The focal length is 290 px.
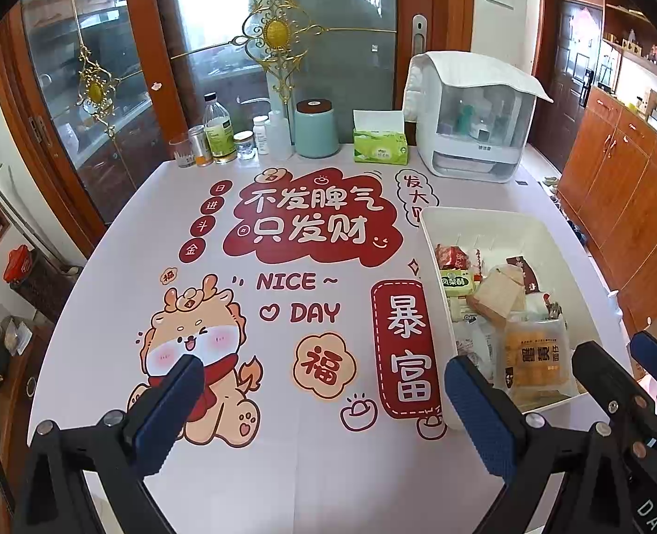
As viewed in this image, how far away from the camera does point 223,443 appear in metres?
0.281

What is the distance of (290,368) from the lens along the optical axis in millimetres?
348

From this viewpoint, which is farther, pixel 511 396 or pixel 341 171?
pixel 341 171

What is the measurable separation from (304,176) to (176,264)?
0.340m

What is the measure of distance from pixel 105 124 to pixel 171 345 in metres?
0.854

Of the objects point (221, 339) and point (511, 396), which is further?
point (221, 339)

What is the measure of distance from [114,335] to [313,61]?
74.1 cm

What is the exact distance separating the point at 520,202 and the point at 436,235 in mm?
322

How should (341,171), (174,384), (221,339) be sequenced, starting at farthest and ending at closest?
(341,171) → (221,339) → (174,384)

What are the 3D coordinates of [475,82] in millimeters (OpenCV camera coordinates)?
(285, -359, 416)

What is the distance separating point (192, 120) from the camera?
27.25 inches

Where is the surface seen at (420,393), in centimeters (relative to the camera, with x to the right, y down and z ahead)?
(11.5, 15.5, 31.8)

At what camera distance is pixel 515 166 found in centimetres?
55.9

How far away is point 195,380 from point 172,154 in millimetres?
854

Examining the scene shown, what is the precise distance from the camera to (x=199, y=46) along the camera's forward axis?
0.525 m

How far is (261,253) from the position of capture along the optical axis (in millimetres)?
479

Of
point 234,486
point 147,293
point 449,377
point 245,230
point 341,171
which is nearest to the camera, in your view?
point 449,377

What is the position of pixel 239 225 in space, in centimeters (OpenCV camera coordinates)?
(-17.0, -8.0, 52.9)

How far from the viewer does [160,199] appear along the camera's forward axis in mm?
619

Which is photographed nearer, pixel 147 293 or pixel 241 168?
pixel 147 293

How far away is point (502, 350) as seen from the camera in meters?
0.281

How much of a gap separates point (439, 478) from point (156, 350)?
422mm

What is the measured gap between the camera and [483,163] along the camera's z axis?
0.573 m
